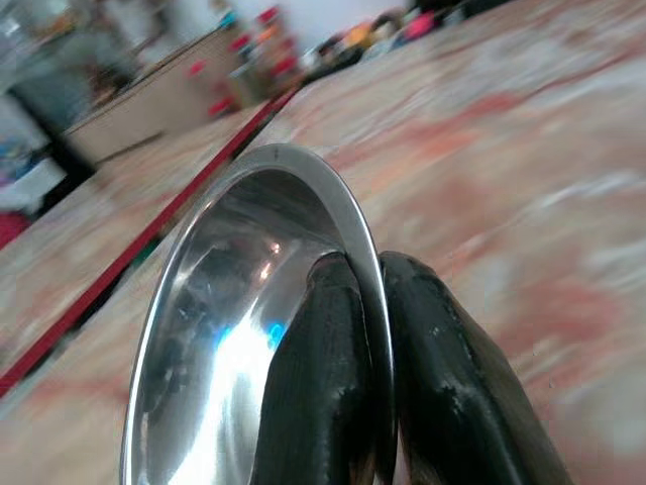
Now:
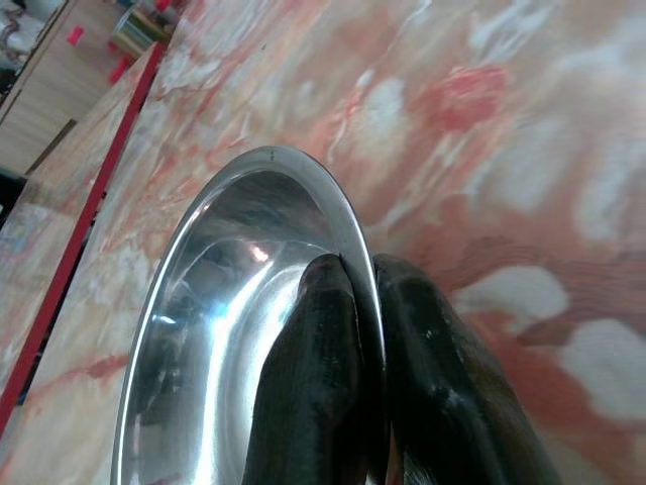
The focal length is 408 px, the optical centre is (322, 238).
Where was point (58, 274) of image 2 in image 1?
[105, 275]
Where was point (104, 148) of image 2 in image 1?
[187, 176]
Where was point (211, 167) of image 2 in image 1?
hidden
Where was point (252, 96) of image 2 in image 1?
hidden
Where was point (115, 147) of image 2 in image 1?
[198, 179]
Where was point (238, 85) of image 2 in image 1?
hidden
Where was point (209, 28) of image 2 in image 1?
[322, 118]
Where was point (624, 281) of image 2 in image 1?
out of view
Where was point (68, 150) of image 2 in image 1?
[149, 159]
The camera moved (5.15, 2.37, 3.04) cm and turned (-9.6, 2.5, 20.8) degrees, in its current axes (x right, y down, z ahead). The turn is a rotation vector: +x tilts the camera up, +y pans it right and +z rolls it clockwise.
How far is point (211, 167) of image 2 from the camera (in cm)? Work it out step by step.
Same point in image 1: hidden, so can't triangulate
Depth ≈ 37.2 cm
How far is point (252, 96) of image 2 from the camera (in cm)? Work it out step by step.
Same point in image 1: hidden, so can't triangulate
Depth ≈ 38.0 cm
